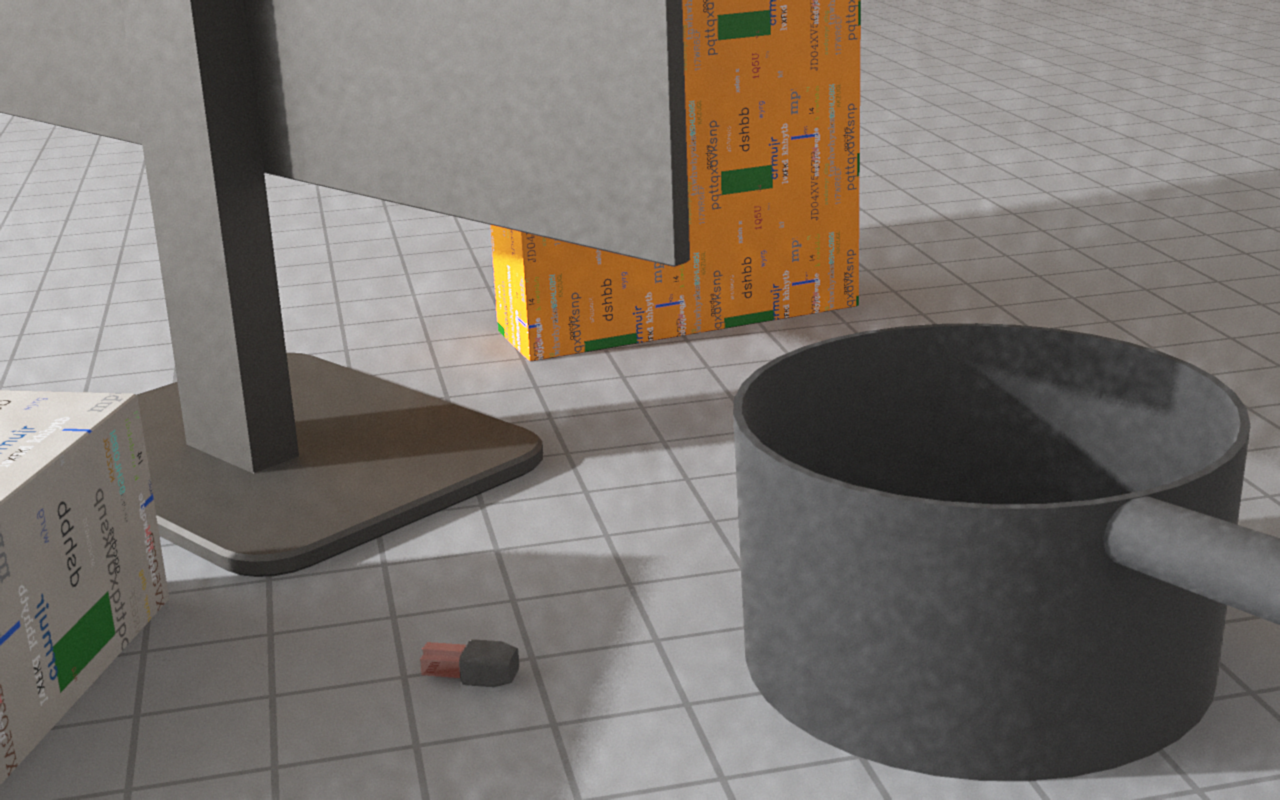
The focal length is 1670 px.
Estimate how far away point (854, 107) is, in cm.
92.9
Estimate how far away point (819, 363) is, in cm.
62.9
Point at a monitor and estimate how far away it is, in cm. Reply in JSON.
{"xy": [371, 124], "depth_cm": 66.0}
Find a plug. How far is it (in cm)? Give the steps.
Pixel: (472, 662)
Edge pixels: (420, 659), (518, 665)
Size in pixels = √((518 − 420)² + (665 − 659)²) = 98 px
Physical size ≈ 3.5 cm
Distance from the camera = focal length × physical size / size in pixels = 1670 × 3.5 / 98 = 59.6 cm
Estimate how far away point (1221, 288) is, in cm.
97.7
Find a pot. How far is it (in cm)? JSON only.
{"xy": [992, 588], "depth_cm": 49.7}
